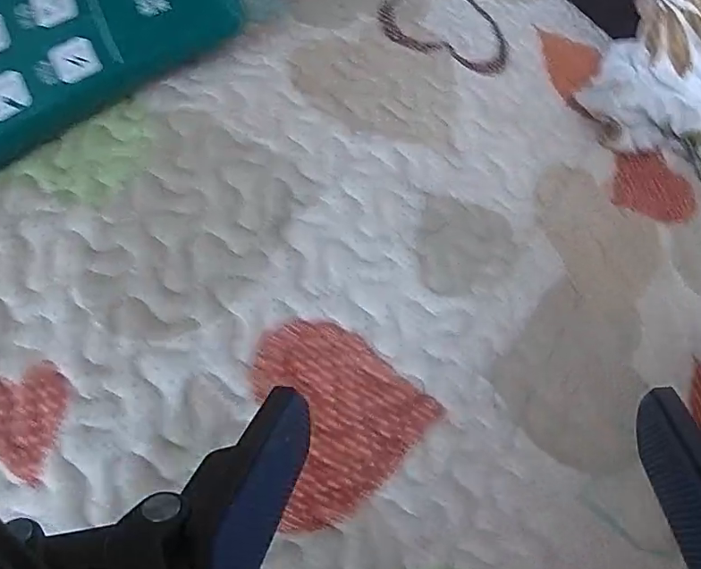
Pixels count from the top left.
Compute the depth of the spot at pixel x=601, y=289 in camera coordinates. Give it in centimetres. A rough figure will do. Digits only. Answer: 32
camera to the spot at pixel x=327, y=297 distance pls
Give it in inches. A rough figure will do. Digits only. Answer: 10
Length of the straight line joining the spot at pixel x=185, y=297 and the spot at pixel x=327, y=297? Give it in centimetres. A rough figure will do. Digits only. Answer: 7
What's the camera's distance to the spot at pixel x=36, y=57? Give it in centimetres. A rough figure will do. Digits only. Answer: 22
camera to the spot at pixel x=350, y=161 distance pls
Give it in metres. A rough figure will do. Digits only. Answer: 0.30
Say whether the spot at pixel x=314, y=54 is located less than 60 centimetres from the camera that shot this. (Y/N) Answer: Y
